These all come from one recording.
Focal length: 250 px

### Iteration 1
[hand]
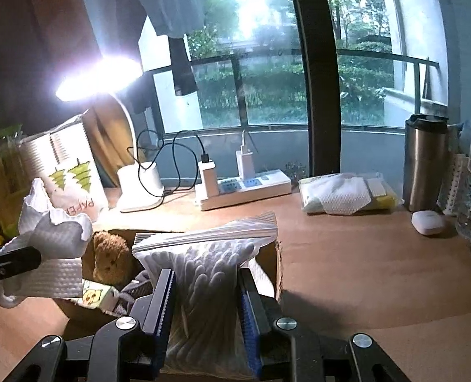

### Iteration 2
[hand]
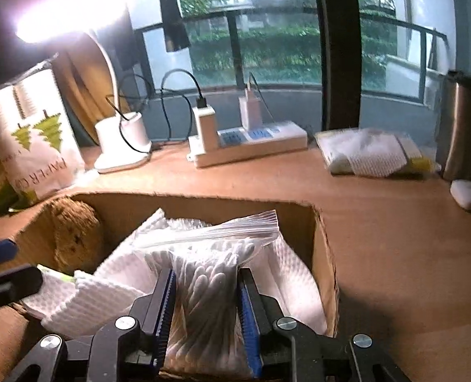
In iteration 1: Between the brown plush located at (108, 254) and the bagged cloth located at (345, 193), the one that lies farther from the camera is the bagged cloth.
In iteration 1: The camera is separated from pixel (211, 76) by 0.583 m.
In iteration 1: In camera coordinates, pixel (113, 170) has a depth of 0.585 m.
